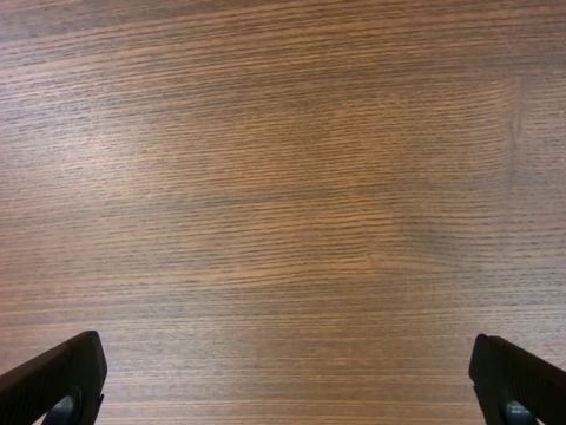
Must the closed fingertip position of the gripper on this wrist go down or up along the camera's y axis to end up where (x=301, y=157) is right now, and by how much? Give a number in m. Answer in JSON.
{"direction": "up", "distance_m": 0.064}

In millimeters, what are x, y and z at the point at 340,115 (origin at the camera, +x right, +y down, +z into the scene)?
(30, -51, 199)

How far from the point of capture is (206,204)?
220mm

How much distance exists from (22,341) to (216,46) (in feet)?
0.753

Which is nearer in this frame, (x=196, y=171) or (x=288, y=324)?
(x=196, y=171)

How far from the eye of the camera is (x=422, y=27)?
18.3 centimetres

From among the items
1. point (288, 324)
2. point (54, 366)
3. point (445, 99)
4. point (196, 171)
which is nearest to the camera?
point (54, 366)

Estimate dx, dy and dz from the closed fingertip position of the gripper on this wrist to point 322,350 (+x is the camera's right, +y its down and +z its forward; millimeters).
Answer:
(22, 51, 144)

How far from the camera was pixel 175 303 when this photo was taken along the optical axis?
239 mm

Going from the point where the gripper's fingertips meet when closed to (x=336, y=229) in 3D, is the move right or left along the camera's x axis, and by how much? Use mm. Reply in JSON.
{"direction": "right", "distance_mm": 28}

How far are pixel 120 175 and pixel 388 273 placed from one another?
0.163m

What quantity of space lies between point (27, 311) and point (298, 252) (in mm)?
182

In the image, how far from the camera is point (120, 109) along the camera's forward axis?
20.9cm

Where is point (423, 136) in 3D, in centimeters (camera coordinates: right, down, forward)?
(7.4, -4.0, 19.8)

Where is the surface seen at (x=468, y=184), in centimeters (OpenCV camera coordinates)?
(10.0, -1.5, 20.2)

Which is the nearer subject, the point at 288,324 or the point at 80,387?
the point at 80,387

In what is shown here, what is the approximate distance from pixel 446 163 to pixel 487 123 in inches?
1.11

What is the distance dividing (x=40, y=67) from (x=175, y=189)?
3.74 inches

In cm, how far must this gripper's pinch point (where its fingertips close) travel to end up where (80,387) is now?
4.9

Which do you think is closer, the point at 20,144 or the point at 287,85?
the point at 287,85

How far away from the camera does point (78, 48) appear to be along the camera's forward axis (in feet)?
0.665

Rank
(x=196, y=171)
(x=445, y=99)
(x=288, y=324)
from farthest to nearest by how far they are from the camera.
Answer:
1. (x=288, y=324)
2. (x=196, y=171)
3. (x=445, y=99)

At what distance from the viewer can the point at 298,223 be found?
0.713ft

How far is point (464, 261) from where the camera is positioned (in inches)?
8.41

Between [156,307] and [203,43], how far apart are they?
15.8 cm

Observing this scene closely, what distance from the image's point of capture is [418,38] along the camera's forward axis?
185 mm

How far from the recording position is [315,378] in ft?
0.803
